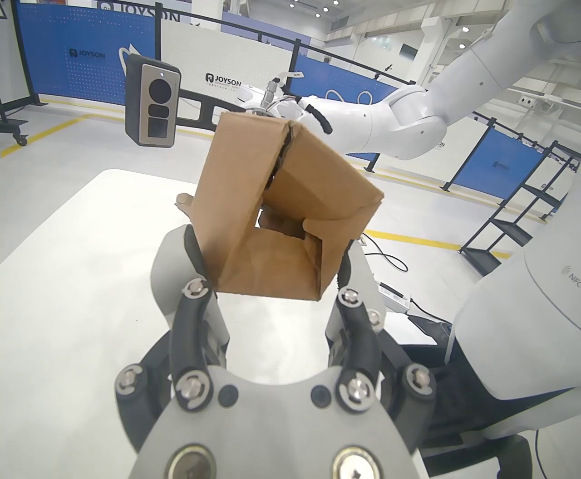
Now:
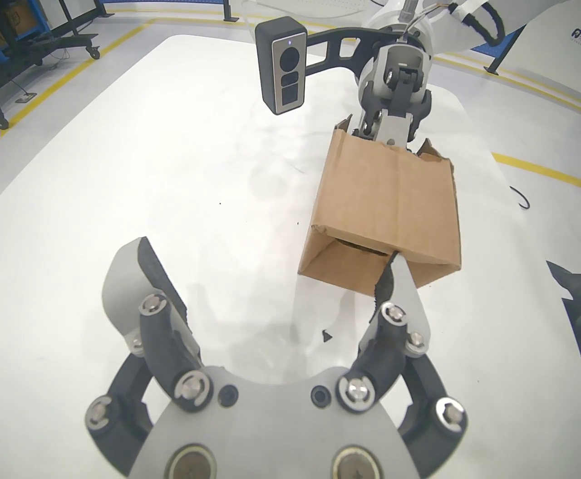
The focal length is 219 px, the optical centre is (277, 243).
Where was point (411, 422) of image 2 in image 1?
on the gripper
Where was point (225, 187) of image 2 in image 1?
[141, 306]
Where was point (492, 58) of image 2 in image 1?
[368, 161]
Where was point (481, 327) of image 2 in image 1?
hidden
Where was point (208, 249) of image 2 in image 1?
[125, 357]
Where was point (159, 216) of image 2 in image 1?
[87, 335]
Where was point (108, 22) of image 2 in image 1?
[40, 111]
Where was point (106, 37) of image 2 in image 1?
[36, 125]
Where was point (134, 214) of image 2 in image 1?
[67, 335]
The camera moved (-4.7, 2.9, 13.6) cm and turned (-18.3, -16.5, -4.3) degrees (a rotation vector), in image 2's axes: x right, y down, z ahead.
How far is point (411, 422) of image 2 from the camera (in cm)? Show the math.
Same point in image 1: it moves with the camera, so can't triangulate
Depth by eye ≈ 6.4 cm
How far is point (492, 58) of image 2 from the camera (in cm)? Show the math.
Same point in image 1: (368, 161)
Lens distortion: too large to triangulate
Depth by eye ≈ 207.8 cm
